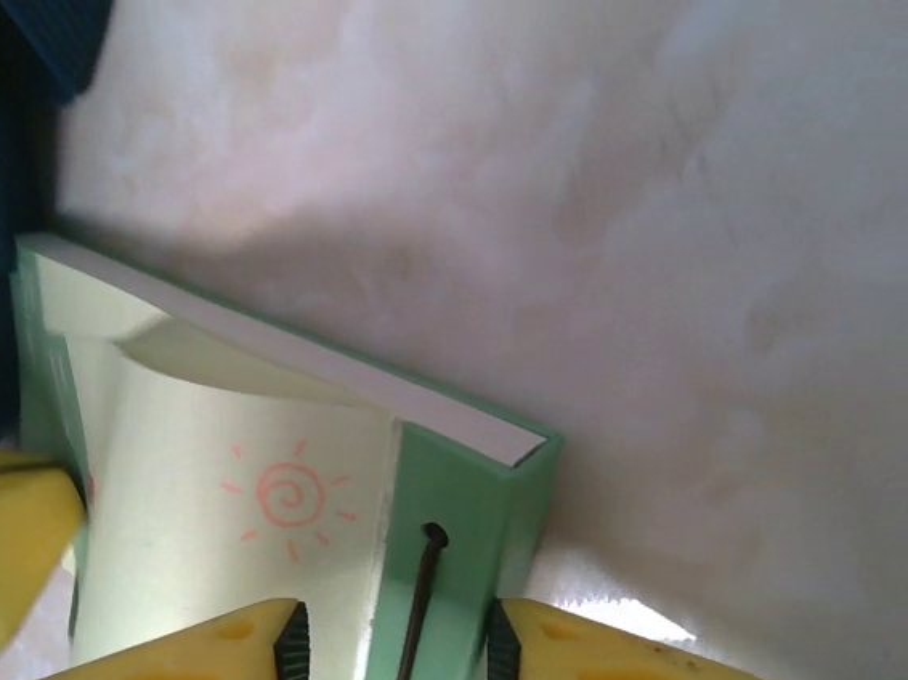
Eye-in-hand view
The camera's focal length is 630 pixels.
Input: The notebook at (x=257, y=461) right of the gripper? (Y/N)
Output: N
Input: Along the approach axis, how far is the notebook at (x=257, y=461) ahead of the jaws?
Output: 21 millimetres
